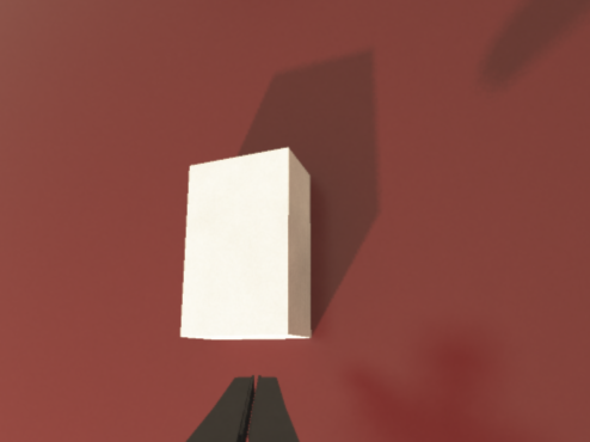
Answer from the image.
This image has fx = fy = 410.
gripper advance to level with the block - 50 millimeters
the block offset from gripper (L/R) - Left: 7 millimeters
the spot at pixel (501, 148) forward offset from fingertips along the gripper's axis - 59 millimeters
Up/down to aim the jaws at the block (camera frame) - Up
